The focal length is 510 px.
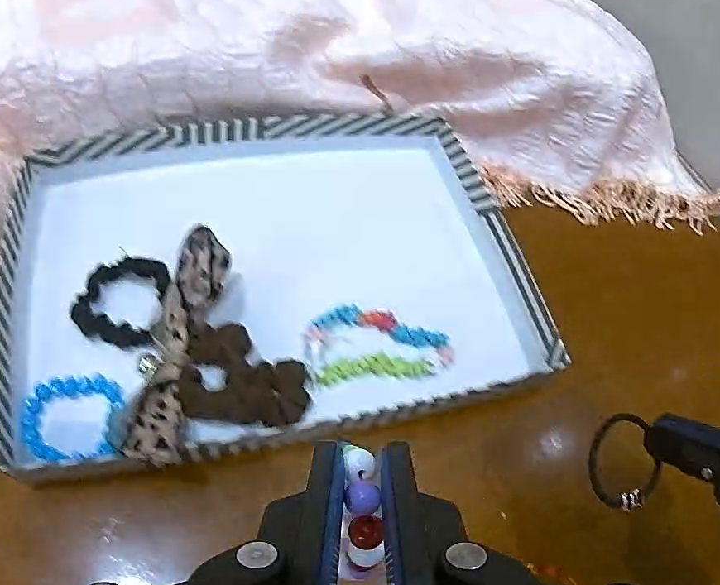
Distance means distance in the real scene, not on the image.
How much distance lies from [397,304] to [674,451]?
19.4 centimetres

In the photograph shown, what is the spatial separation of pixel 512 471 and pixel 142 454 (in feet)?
0.686

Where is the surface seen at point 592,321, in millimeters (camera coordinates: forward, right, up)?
(365, 180, -21)

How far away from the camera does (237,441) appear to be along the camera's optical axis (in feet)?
0.767

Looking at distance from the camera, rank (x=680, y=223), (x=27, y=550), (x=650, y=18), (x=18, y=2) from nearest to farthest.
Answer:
(x=27, y=550) → (x=18, y=2) → (x=680, y=223) → (x=650, y=18)

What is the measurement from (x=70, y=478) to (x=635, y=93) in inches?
20.56

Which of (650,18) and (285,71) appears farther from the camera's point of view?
(650,18)

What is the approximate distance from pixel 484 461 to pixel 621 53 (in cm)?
37.8

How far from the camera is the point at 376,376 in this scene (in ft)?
0.988

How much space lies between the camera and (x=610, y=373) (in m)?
0.340

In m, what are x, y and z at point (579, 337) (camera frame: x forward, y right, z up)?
(0.353, 0.164, -0.032)

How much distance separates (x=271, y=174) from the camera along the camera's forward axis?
37.2cm

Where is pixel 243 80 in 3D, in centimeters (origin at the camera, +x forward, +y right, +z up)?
(32.6, -8.0, 14.8)

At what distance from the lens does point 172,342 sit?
0.871 feet

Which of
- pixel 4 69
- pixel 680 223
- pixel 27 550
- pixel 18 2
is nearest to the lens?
pixel 27 550

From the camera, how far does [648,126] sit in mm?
434

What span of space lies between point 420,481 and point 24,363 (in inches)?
9.66

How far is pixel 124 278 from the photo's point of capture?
0.993 feet

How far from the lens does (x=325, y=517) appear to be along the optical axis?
0.276 ft

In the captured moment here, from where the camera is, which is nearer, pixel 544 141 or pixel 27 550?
pixel 27 550

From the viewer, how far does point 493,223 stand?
0.353 m

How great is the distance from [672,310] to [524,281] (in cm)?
18.1

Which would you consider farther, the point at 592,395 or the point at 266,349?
the point at 592,395
